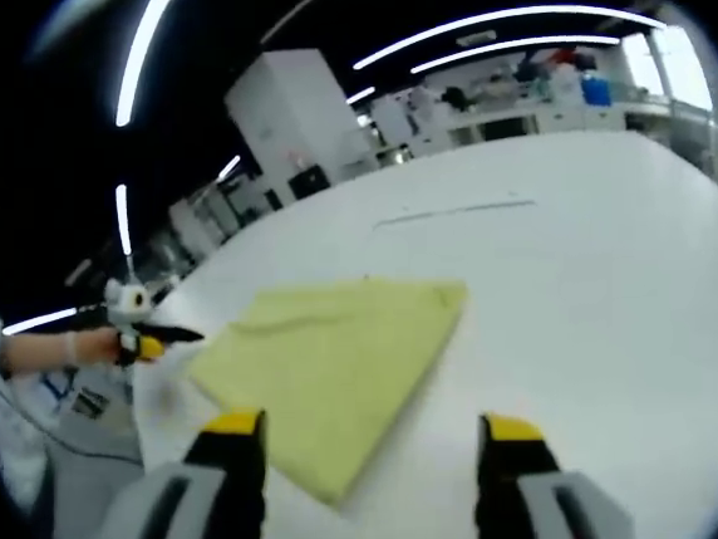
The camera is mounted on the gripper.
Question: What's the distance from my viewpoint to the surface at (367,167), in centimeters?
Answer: About 278.7 cm from the camera.

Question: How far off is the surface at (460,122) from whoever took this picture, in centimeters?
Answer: Depth: 201.8 cm.

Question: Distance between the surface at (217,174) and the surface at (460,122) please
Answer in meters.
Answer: Just about 5.035 m.

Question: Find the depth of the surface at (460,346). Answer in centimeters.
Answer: 18.5 cm, roughly.

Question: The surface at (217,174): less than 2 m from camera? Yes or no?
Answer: no

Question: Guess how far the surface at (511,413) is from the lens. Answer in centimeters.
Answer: I'd estimate 12.0 cm.

